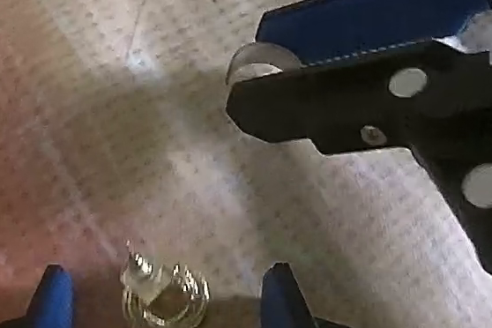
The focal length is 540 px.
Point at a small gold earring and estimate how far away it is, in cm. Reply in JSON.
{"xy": [162, 305], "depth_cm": 11.9}
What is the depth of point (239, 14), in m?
0.151
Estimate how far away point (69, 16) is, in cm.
14.8
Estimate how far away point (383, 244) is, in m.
0.126
